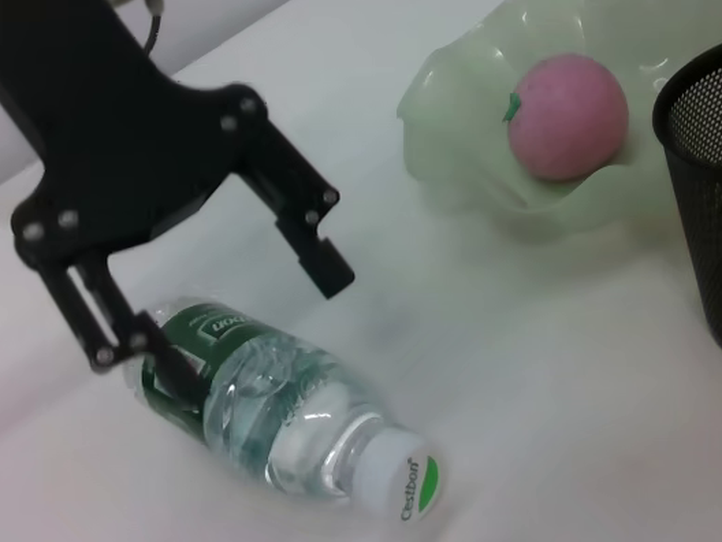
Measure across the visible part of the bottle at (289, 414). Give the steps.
True size ≈ 5.6 cm
Endpoints: (256, 478), (323, 350)
Size in pixels = √((323 - 256)² + (478 - 350)²) = 144 px
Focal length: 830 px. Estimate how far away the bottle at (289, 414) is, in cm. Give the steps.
Distance = focal length × true size / size in pixels = 830 × 5.6 / 144 = 32.3 cm
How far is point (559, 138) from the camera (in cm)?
41.5
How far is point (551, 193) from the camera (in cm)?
43.9
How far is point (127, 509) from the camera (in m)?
0.389
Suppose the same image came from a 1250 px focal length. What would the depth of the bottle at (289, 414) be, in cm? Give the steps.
Distance = focal length × true size / size in pixels = 1250 × 5.6 / 144 = 48.6 cm
